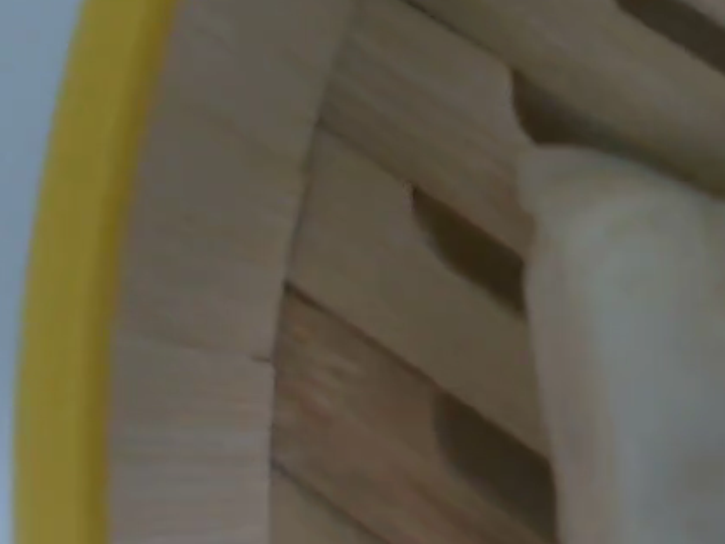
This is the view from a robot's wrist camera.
camera depth of pixel (267, 131) = 15 centimetres
closer one (pixel (354, 115), pixel (23, 63)) = pixel (354, 115)
pixel (340, 447) depth value = 16 centimetres
pixel (42, 375) depth estimate = 13 centimetres
